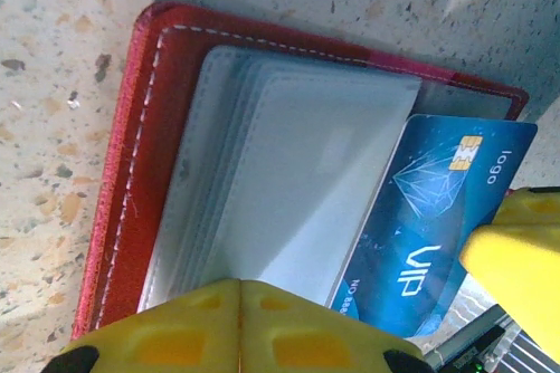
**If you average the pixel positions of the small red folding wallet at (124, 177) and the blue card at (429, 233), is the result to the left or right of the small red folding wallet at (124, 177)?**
right

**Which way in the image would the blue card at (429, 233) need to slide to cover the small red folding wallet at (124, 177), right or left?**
left

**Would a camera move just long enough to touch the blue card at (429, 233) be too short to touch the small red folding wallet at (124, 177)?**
no

